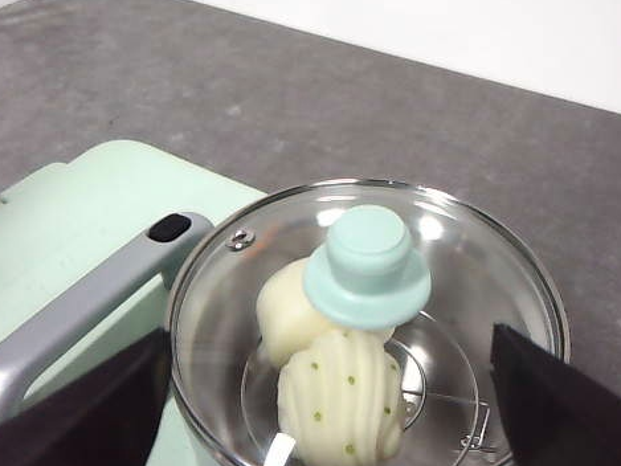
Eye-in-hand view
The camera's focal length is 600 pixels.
> Suppose the lid knob seen at 366,278 gets towed away from the pot handle seen at 0,380. Which side of the lid knob seen at 366,278 is at the back, right or left?
left
> With the origin at the pot handle seen at 0,380 and x increasing to the right in the image, is the lid knob seen at 366,278's x coordinate negative or positive?
positive
